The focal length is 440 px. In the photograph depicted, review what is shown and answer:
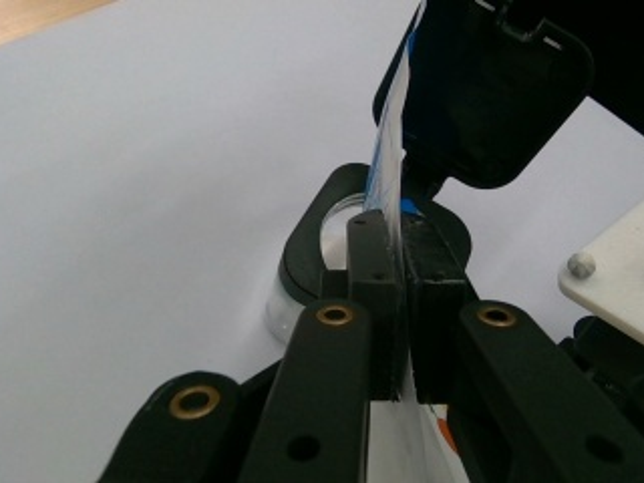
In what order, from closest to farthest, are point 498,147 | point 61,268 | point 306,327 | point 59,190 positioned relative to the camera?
point 306,327 → point 498,147 → point 61,268 → point 59,190

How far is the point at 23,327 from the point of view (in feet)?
0.71

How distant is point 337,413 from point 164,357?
7.56 inches

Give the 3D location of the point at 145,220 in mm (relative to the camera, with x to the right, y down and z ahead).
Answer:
(-102, -12, 258)

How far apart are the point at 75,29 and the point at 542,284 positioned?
0.38 metres

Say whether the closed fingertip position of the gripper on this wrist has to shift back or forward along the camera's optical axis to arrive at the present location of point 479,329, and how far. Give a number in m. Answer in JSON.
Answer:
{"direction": "back", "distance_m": 0.041}

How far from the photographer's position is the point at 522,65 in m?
0.16

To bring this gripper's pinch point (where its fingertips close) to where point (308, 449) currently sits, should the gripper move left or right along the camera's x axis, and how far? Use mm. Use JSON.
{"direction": "left", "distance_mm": 17}

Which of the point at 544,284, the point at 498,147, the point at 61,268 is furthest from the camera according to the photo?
the point at 544,284

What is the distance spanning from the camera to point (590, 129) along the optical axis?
393 millimetres

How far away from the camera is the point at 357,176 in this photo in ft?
0.66

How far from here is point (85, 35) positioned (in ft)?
1.03

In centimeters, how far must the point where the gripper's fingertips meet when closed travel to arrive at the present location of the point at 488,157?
10.6

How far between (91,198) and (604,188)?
389 millimetres

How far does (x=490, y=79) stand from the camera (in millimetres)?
171

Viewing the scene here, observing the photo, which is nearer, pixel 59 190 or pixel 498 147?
pixel 498 147

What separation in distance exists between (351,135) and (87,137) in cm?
17.4

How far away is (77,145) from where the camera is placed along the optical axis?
0.27m

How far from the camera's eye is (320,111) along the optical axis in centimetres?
32.9

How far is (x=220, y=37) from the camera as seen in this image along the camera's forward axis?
0.34m

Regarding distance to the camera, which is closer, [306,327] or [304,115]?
[306,327]

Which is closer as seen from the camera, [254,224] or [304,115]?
[254,224]

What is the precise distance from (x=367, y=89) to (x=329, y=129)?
59 mm

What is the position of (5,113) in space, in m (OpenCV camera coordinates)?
(-0.191, -0.077, 0.272)

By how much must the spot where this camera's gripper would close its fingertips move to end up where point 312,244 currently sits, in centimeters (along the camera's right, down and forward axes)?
(-1.9, -0.1, 6.9)

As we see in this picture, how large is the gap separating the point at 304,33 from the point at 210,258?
0.728 ft

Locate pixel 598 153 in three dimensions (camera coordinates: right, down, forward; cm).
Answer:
(24.9, -7.9, 37.9)
